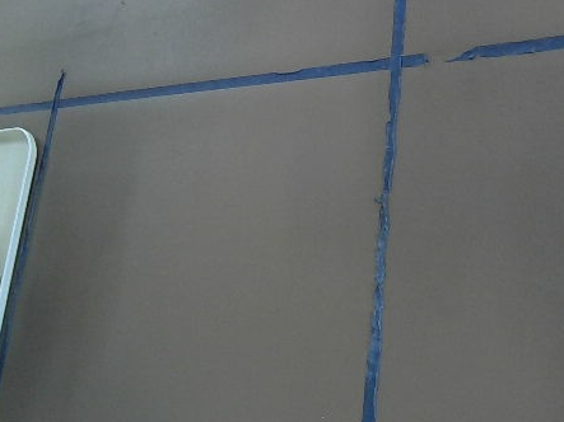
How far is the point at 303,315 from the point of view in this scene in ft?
1.466

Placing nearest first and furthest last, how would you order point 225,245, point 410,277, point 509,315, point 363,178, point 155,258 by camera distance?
point 509,315
point 410,277
point 363,178
point 225,245
point 155,258

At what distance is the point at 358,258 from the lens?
432 mm

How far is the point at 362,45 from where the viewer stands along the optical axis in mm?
466

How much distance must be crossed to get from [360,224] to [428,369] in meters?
0.111

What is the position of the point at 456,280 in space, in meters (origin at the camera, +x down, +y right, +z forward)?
(0.046, 0.117, 0.392)

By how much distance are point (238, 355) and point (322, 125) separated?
0.635 ft

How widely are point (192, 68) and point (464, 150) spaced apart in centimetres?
28.0

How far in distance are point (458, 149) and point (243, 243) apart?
18.9cm

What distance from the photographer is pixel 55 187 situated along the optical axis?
629 mm

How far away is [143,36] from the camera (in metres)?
0.607

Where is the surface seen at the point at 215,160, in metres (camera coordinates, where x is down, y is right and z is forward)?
(-0.045, -0.058, 0.522)

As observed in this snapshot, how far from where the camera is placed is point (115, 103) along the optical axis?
23.92 inches

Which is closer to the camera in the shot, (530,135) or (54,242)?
(530,135)

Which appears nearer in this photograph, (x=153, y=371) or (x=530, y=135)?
(x=530, y=135)

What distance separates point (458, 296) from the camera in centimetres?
38.9

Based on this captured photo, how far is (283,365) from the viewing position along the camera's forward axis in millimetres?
448

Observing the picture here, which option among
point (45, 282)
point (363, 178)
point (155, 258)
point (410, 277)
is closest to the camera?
point (410, 277)

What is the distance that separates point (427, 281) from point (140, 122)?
32.7 cm

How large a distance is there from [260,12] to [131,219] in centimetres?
22.7

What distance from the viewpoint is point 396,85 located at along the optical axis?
0.443m

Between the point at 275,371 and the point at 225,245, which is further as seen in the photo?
the point at 225,245

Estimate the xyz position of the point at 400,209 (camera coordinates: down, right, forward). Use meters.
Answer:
(-0.001, 0.086, 0.422)
